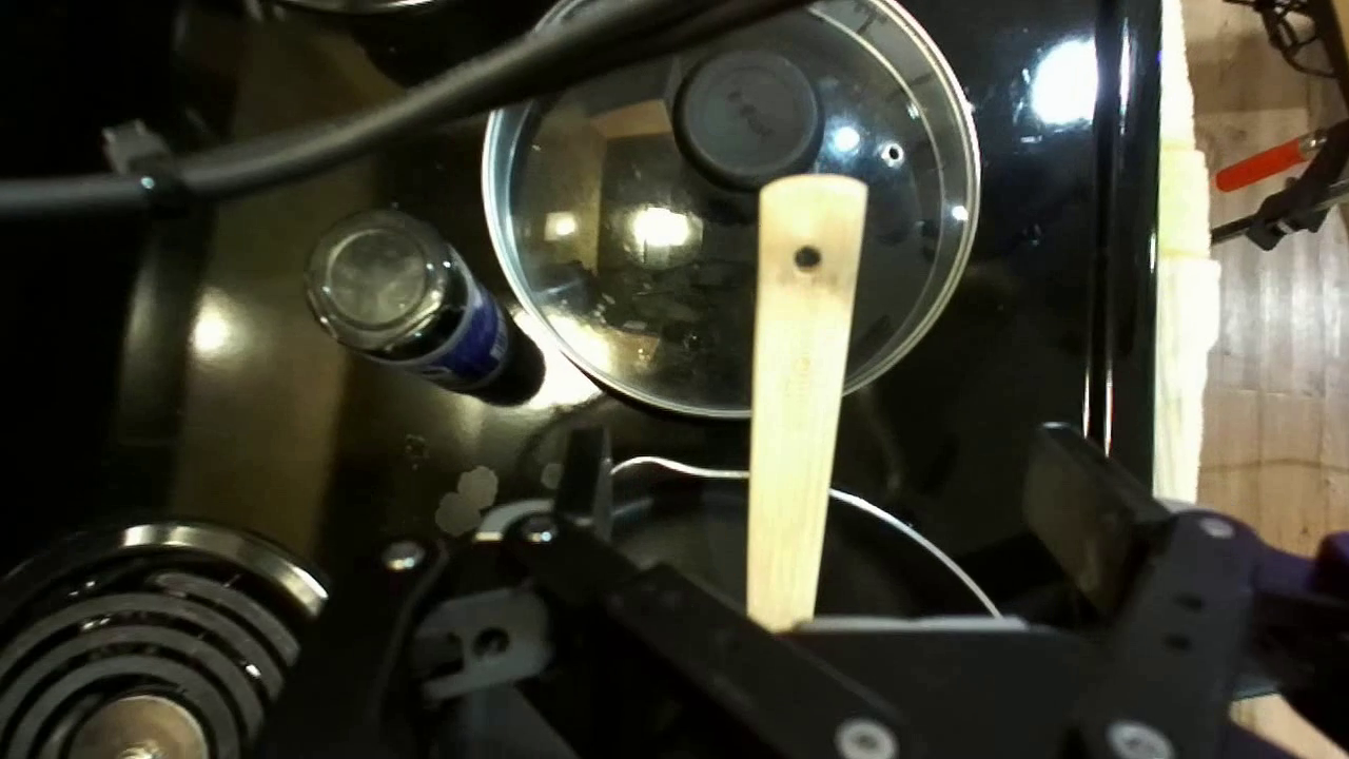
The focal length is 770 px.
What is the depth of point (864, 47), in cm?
34.4
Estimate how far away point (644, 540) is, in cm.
33.1
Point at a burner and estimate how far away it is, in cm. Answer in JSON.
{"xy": [148, 634], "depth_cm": 31.3}
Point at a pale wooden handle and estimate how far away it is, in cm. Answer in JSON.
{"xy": [813, 207], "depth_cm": 19.0}
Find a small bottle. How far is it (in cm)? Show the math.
Pixel: (401, 302)
Opposite edges: (400, 368), (451, 248)
Size in pixels = √((451 - 400)² + (368 - 248)²) = 130 px
True size ≈ 4.1 cm
Depth = focal length × true size / size in pixels = 770 × 4.1 / 130 = 24.3 cm
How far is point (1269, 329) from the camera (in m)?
1.360
